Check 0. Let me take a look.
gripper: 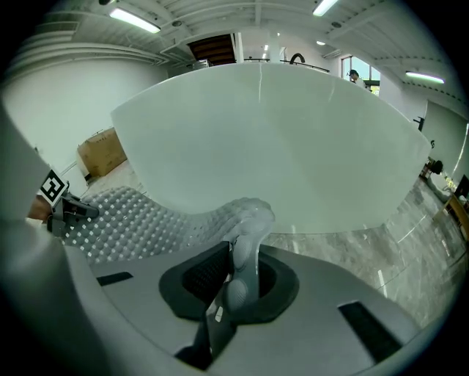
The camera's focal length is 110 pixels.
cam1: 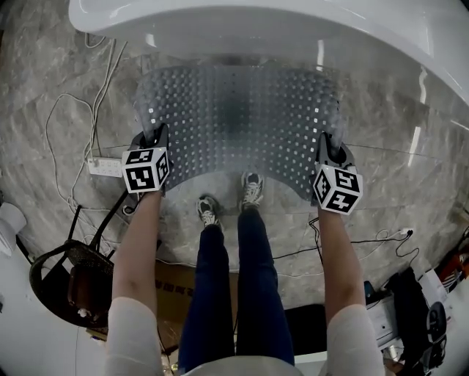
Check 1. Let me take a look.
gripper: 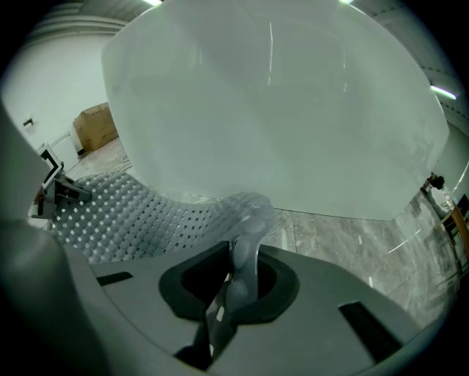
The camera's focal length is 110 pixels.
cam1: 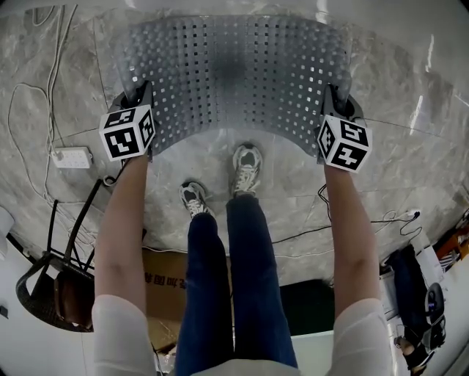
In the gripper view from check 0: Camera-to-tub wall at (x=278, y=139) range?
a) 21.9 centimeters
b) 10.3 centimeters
a)

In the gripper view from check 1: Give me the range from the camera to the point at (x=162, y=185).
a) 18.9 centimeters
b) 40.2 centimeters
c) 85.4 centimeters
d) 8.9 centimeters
b)

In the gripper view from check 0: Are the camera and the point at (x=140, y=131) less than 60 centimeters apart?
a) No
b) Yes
b)

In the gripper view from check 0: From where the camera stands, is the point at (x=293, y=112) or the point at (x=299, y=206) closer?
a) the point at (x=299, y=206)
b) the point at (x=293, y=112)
b)

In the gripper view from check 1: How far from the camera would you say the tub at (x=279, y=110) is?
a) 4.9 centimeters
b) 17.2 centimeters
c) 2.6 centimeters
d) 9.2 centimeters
b)

